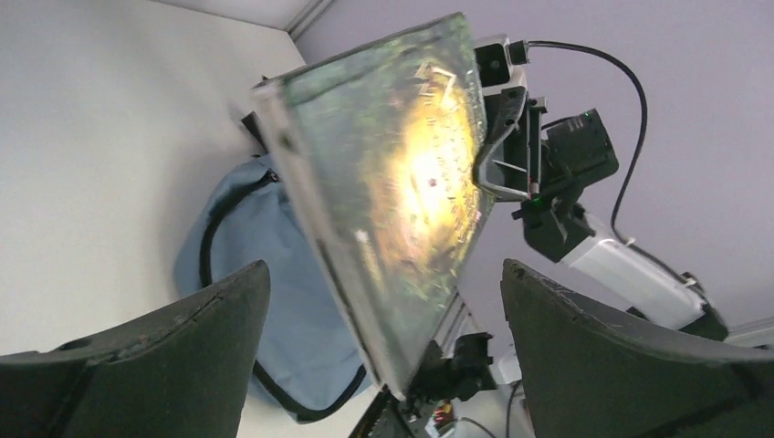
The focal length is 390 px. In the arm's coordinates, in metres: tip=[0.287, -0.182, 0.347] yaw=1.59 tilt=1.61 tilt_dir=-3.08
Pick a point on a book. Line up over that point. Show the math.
Book: at (371, 119)
Going straight down, the gripper lands at: (346, 287)
Offset right in the image ≈ -0.023 m (measured parallel to the ground, though from here the point appears right of the landing spot)
Offset up in the image ≈ 0.062 m
Image right, in the arm's axes = (cos(yaw), sin(yaw)) = (cos(1.59), sin(1.59)) = (-0.019, 1.000)
Image up, in the arm's axes = (-sin(yaw), cos(yaw)) = (-1.000, -0.019)
Move = offset right * image right + offset up * image up = -0.023 * (-0.019, 1.000) + 0.062 * (-1.000, -0.019) = (-0.062, -0.024) m
Goal = tip + move = (0.287, -0.182) + (-0.062, -0.024) = (0.225, -0.206) m
Distance to move = sqrt((-0.062)^2 + (-0.024)^2) = 0.066 m
Lined up already (within 0.02 m)? 0.066 >= 0.02, so no
